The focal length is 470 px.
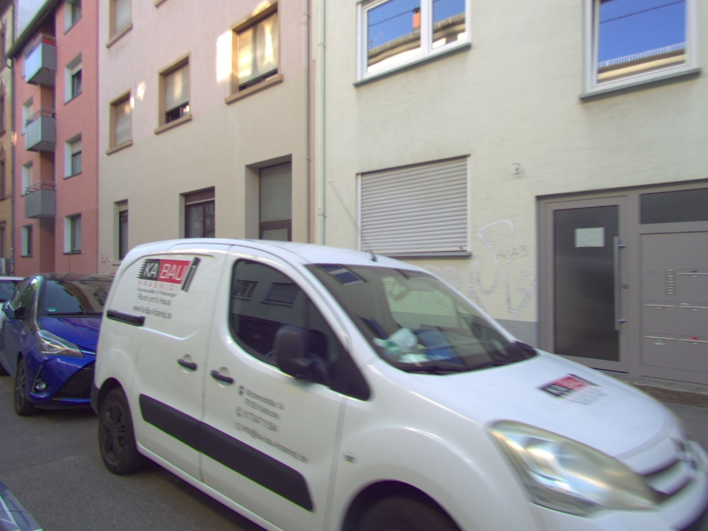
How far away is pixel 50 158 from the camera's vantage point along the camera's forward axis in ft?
65.7

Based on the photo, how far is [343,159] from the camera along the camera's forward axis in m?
7.75

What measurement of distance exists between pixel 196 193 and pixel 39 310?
6291 mm

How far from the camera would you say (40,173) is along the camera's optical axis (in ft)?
64.9

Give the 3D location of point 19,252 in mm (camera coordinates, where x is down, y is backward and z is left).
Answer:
(-592, -21938, 15363)

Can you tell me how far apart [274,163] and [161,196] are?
4413 mm

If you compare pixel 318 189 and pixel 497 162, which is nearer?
pixel 497 162

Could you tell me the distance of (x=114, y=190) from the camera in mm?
14399

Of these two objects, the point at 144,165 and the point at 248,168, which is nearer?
the point at 248,168

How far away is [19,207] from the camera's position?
2200 cm

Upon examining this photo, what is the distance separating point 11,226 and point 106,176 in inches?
450

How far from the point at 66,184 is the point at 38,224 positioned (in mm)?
3848

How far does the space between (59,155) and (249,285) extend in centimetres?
1889

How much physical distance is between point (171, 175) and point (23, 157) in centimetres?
1463

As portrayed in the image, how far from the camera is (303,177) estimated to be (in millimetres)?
8253

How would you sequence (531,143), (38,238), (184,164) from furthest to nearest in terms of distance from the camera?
(38,238) → (184,164) → (531,143)

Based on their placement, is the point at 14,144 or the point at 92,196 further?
the point at 14,144

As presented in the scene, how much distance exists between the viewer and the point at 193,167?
11.1m

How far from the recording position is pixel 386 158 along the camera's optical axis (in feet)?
23.4

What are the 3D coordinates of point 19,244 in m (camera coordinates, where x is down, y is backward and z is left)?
(-0.95, -21.95, 15.39)

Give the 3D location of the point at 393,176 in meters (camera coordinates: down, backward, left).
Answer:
(-1.33, -7.17, -0.61)

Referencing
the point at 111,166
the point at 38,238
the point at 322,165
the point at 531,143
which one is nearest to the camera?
the point at 531,143

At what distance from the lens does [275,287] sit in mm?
2918
